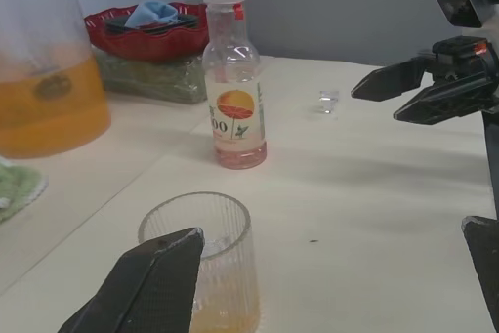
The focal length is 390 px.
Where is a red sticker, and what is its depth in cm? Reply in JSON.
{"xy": [238, 10], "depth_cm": 37.0}
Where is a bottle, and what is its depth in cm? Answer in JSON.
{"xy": [230, 58], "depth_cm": 38.7}
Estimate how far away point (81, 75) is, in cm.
47.6
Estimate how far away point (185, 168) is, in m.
0.45
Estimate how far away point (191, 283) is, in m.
0.09
